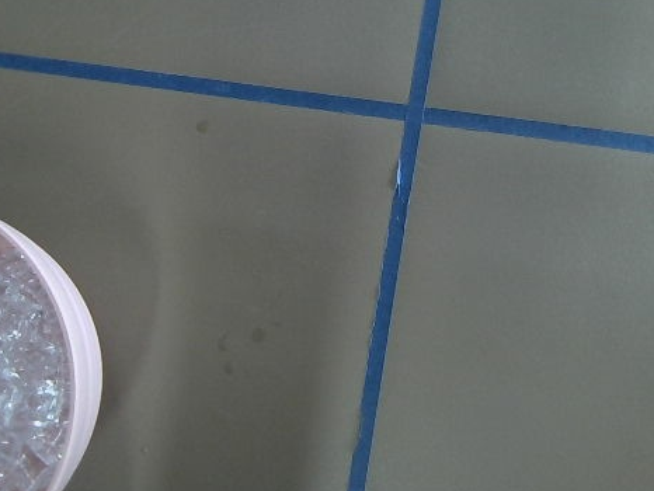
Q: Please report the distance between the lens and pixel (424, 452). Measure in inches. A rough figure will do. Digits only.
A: 15
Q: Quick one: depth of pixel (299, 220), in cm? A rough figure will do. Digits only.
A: 40
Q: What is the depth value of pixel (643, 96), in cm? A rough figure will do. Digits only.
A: 38
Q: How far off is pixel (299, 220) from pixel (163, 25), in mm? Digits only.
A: 153
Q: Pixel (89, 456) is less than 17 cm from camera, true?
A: no
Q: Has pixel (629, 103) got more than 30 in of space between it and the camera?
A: no
